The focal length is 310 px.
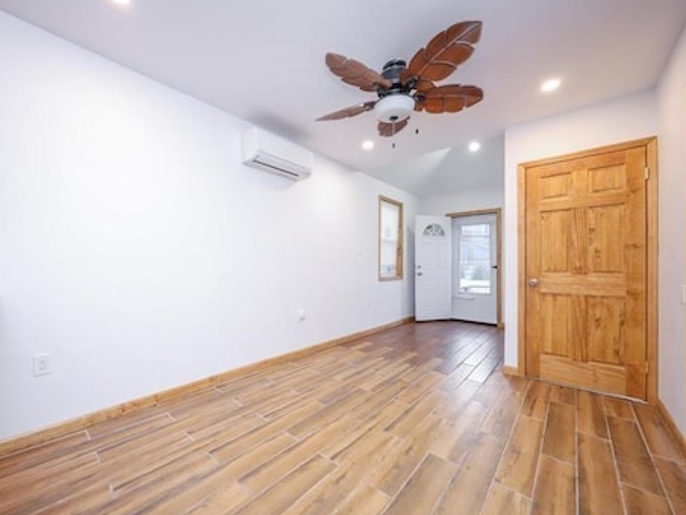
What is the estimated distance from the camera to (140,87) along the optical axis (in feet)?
6.98

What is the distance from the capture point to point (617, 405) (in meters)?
2.50

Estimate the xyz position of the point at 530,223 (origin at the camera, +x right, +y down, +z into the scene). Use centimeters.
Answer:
(169, -30, 307)

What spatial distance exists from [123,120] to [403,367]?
3.17m

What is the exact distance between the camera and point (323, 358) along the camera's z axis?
3.41m

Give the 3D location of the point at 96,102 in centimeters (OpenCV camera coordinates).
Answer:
(-164, -102, 191)

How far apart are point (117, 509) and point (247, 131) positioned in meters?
2.72

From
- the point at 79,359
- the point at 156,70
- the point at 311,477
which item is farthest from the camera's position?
the point at 156,70

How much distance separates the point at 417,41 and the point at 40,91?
2276mm

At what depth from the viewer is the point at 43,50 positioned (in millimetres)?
1700

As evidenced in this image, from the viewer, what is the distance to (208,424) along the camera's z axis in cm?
188

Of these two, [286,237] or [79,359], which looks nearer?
[79,359]

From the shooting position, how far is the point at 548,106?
284 cm

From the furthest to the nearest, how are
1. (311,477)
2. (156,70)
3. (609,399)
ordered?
(609,399) > (156,70) > (311,477)

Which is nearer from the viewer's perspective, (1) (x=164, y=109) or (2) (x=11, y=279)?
(2) (x=11, y=279)

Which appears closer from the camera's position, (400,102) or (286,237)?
(400,102)

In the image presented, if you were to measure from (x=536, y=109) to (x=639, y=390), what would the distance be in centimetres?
238

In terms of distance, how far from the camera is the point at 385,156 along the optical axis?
13.3 ft

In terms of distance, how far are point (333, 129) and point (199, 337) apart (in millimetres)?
2344

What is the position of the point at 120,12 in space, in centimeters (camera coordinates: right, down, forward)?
(-125, -135, 163)

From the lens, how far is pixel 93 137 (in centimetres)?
189

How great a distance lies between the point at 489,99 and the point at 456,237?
12.5 feet

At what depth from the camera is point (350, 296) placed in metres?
4.31
